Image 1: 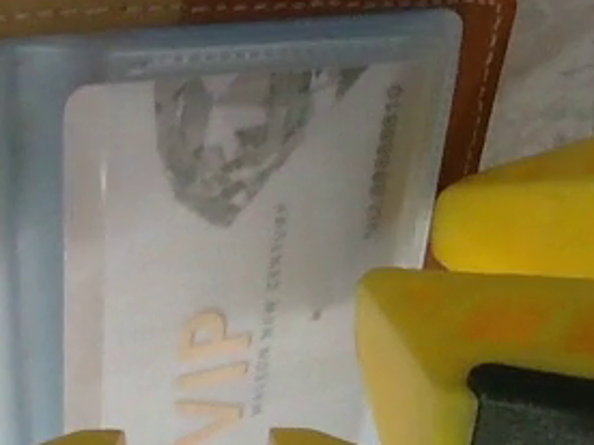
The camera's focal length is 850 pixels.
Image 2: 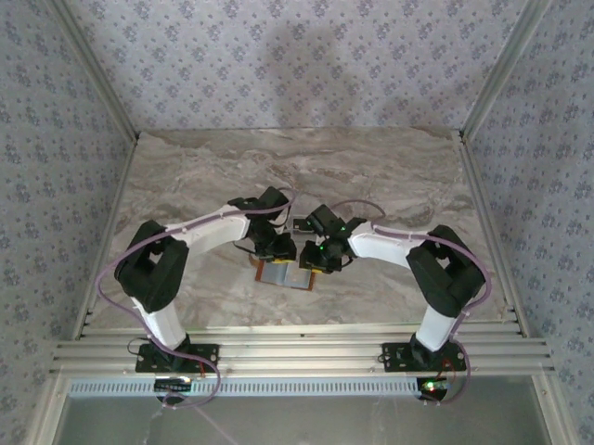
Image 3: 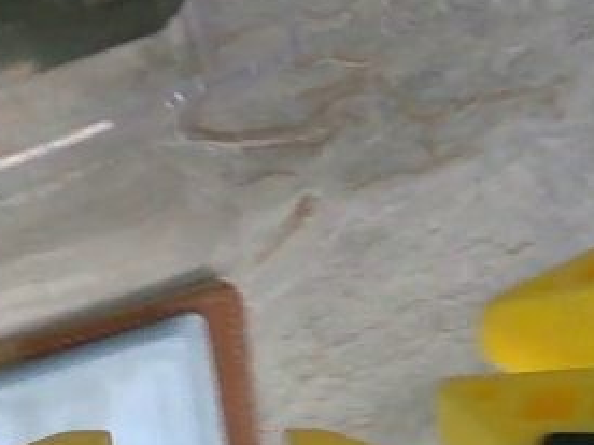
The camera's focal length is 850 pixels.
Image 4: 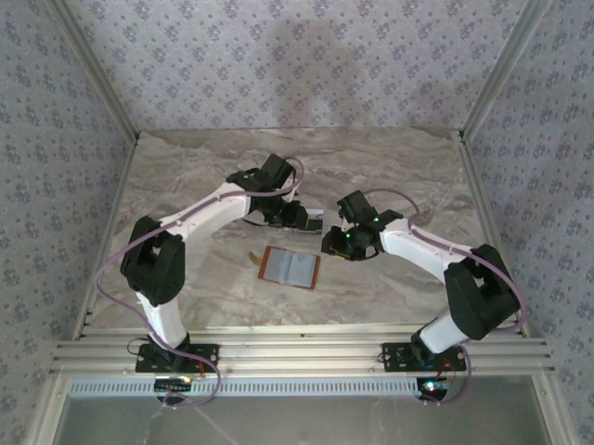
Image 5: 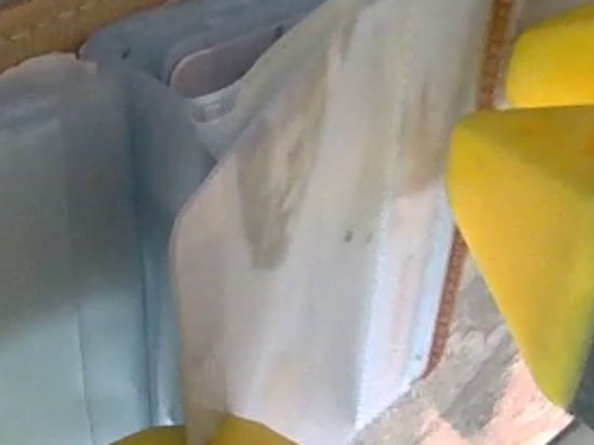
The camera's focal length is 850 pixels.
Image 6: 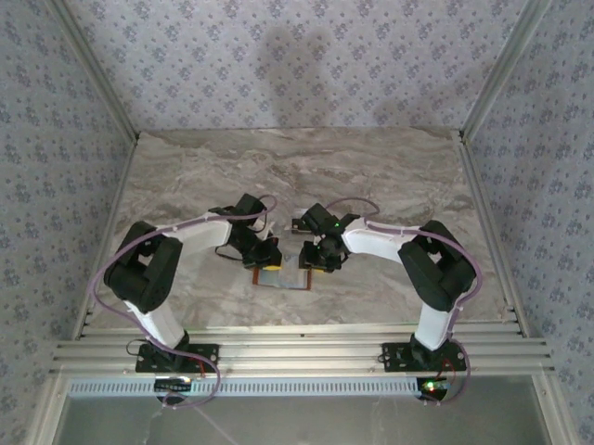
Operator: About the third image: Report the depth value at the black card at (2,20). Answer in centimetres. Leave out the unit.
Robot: 14.1
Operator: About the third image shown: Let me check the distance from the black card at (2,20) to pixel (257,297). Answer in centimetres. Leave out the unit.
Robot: 11.4
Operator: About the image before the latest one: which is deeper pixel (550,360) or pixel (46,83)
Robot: pixel (550,360)
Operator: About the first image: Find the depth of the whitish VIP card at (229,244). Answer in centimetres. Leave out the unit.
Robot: 12.5
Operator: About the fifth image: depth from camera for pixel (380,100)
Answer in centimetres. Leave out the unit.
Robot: 12.4
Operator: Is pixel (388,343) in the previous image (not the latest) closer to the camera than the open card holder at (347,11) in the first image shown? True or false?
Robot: false
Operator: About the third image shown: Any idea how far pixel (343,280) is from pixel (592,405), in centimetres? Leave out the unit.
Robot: 10.7
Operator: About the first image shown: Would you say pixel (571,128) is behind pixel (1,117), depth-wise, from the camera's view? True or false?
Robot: true
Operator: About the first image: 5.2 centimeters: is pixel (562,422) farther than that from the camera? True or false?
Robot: true
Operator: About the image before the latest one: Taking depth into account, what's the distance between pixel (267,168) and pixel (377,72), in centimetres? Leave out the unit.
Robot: 2.5
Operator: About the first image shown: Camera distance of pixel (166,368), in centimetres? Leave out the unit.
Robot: 12.9
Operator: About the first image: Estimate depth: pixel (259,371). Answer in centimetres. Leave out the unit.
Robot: 14.1
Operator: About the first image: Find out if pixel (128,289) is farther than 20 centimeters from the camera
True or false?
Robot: false
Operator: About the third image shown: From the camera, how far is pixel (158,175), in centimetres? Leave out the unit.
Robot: 20.8
